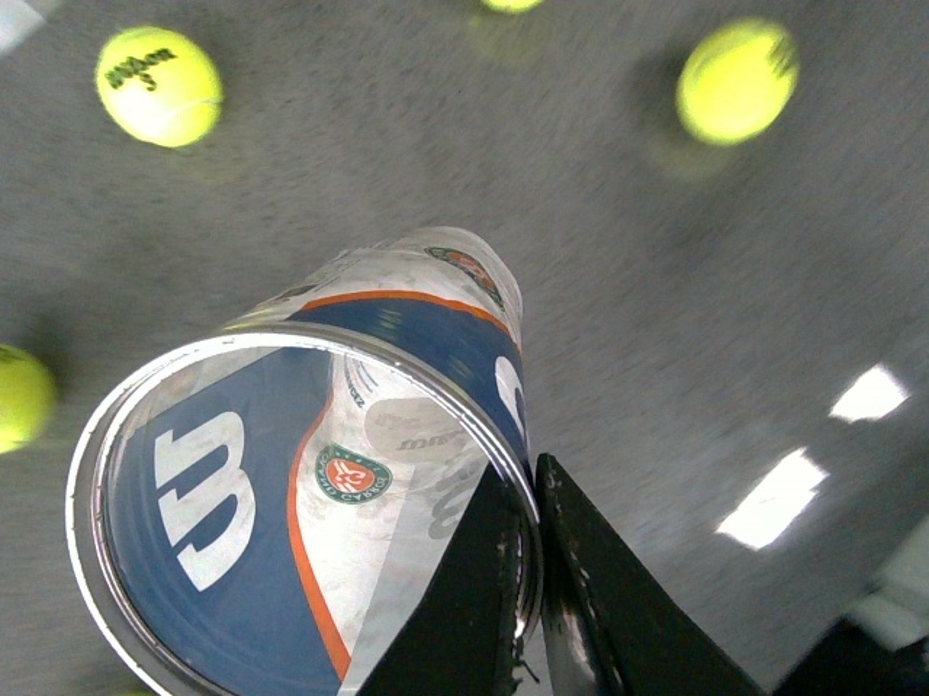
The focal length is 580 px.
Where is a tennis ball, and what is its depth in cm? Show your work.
Location: (160, 87)
Opposite edges: (145, 141), (172, 32)
Size in pixels = √((172 - 145)² + (141 - 32)²) = 112 px
True size ≈ 6.6 cm
Depth = focal length × true size / size in pixels = 580 × 6.6 / 112 = 34.2 cm
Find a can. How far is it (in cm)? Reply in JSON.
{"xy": [272, 485], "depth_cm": 14.2}
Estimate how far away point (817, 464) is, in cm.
37.8
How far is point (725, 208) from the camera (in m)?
0.39
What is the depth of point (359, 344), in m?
0.08
